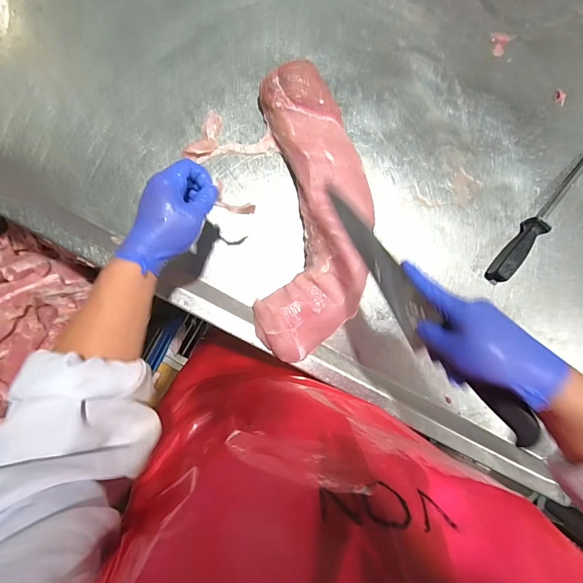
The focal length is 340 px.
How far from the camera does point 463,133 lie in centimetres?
59.3

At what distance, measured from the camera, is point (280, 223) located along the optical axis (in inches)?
22.09

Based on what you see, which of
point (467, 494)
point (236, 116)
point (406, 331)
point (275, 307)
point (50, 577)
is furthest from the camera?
point (236, 116)

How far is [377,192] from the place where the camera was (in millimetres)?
573

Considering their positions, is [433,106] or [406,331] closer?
[406,331]

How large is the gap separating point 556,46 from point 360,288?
56.5 cm

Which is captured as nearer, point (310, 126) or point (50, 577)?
point (50, 577)

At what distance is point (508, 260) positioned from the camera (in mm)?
562

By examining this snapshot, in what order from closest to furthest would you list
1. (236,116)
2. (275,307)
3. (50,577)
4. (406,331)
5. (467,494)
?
(50,577), (467,494), (406,331), (275,307), (236,116)

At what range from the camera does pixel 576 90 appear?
596 millimetres

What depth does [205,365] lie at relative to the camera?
2.173 ft

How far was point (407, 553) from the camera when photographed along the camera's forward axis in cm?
19.0

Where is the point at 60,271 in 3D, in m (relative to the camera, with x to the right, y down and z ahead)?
(-0.479, -0.042, 0.714)

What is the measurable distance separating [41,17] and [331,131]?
0.488 meters

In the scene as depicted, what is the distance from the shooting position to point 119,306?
347 mm

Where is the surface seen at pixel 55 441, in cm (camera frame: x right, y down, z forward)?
(-19.4, 12.4, 28.3)

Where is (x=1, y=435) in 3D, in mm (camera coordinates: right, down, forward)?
(-237, 118, 282)

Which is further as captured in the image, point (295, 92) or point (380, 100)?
point (380, 100)

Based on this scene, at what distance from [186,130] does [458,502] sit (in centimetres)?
58.7

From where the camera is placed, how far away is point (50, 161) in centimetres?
52.8

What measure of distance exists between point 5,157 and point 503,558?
734 millimetres

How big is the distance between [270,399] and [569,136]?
681mm

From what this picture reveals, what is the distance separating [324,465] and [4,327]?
64.2 cm
